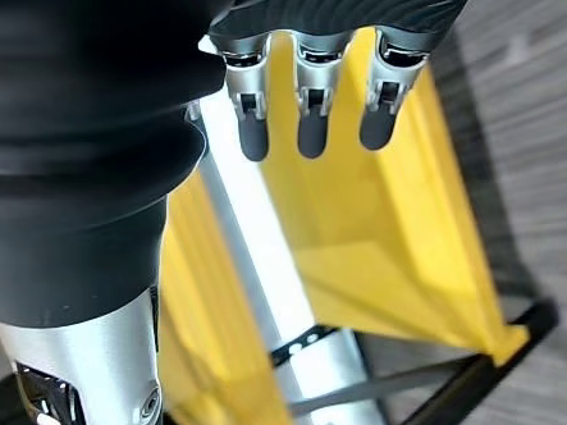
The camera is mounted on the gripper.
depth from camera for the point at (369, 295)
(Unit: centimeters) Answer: 72.0 cm.
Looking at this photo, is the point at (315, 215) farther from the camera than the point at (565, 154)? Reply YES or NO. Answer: YES.
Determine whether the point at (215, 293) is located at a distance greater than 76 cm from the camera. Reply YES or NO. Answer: NO.
